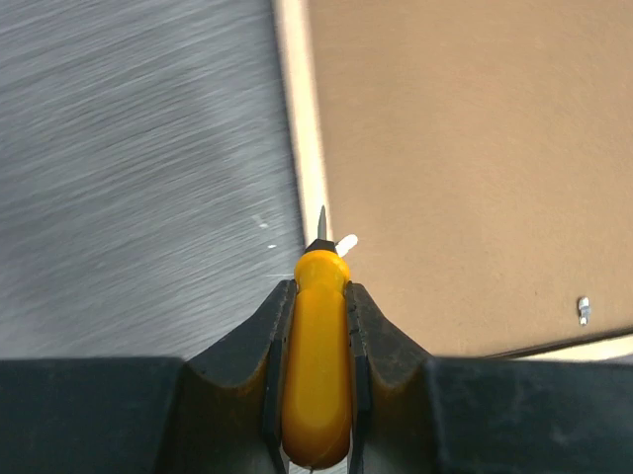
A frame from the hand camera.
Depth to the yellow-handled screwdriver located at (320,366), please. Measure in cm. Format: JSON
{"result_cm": 9.8}

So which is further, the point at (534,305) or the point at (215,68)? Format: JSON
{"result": "point at (534,305)"}

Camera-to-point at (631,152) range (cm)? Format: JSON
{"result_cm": 29.6}

